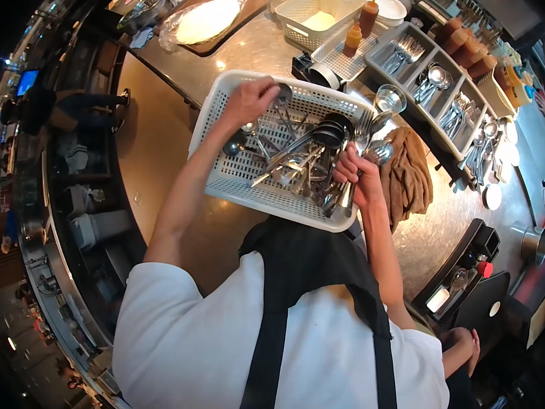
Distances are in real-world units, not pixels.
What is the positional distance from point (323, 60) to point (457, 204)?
23.99 inches

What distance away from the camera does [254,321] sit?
18.6 cm

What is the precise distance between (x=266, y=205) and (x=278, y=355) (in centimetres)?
32.4

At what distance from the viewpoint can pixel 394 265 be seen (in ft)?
1.198

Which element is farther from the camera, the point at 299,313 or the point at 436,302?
the point at 436,302

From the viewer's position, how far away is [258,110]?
35.5 cm

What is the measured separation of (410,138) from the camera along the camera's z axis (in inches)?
18.21

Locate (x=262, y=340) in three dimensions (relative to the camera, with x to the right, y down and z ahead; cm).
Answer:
(-1.1, 12.7, 16.5)

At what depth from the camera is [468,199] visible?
1.497 ft

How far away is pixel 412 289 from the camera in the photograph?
0.518 metres

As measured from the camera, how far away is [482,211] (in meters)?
0.445

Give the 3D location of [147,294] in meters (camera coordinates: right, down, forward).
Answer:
(-0.147, 0.102, 0.196)

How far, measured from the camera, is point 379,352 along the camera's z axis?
0.170m

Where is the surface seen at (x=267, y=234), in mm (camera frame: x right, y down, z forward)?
(-10, 65, 456)

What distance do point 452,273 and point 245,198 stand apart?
2.128 feet

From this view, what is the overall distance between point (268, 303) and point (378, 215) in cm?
27.7

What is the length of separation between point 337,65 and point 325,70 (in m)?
0.135

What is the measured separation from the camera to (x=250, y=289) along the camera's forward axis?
24.0 centimetres

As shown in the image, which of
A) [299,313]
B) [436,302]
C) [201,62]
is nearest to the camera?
[299,313]

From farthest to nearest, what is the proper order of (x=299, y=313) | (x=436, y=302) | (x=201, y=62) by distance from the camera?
1. (x=201, y=62)
2. (x=436, y=302)
3. (x=299, y=313)

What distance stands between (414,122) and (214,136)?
1.723 ft
